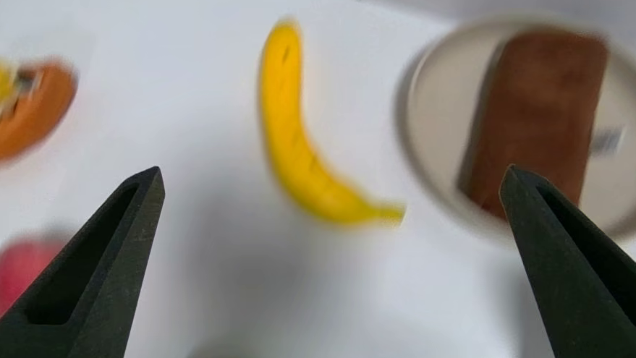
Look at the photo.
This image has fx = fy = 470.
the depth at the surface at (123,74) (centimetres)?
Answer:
About 41.5 cm
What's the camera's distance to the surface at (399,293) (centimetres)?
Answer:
About 34.0 cm
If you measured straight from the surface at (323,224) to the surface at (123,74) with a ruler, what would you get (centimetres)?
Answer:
About 22.5 cm
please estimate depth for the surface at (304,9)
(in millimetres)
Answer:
About 470 mm
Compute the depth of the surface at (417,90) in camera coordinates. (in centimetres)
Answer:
About 40.9 cm
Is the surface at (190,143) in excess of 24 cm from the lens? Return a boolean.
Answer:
True
